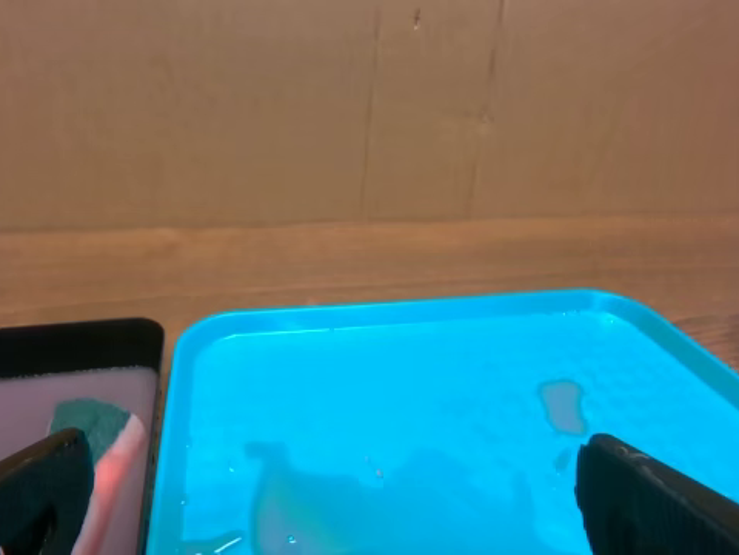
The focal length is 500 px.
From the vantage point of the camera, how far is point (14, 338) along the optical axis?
1.053 feet

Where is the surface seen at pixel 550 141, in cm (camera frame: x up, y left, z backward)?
(17.1, -22.5, -64.2)

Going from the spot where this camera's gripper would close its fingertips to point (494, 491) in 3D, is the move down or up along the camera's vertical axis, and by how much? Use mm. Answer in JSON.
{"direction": "down", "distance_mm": 89}

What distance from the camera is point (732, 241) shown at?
65.2 cm

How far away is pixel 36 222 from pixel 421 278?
0.432 metres

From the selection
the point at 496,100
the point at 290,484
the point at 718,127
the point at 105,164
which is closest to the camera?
the point at 290,484

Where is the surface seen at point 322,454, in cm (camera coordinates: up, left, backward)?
(-10.8, 2.9, -30.4)

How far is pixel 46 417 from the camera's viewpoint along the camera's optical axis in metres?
0.307

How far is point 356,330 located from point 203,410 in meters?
0.144

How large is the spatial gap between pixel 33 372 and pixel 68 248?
0.221m

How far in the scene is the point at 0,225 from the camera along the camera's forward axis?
0.527m

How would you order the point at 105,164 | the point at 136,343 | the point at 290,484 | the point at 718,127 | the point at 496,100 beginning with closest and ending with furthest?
the point at 290,484, the point at 136,343, the point at 105,164, the point at 496,100, the point at 718,127

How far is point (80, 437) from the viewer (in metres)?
0.089

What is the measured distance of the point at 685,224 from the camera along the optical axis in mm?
694

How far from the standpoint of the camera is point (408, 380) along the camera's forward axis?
371mm

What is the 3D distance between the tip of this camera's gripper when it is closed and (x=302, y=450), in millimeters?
224

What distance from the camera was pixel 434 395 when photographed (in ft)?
1.180

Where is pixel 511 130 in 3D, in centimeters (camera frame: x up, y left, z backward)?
(18.0, -17.3, -62.3)

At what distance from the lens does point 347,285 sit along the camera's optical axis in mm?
487

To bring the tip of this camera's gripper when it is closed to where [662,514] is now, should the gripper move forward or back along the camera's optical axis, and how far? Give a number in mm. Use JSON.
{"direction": "back", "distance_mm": 20}

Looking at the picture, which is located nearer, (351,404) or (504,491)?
(504,491)

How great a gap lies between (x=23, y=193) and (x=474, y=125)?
1.703 ft

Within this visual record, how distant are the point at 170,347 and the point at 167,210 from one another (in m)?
0.239

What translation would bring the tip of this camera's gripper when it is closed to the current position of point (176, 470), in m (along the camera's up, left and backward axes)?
(-0.076, 0.103, -0.182)

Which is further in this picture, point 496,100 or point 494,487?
point 496,100

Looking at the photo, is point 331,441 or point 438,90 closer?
point 331,441

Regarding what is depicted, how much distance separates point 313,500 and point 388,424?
75 mm
